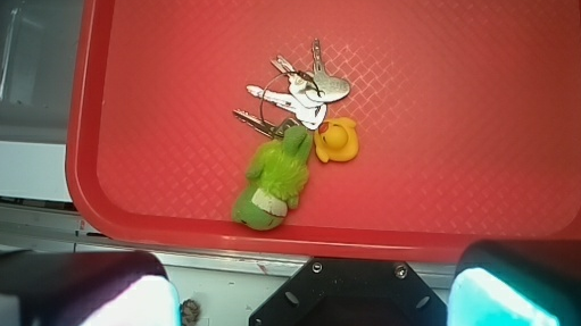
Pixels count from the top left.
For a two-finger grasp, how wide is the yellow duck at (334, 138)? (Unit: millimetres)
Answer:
32 millimetres
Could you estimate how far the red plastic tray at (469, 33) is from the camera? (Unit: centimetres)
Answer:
29.7 centimetres
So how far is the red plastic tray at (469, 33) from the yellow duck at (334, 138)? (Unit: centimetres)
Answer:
13.9 centimetres
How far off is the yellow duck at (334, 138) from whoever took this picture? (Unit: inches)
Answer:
11.2 inches
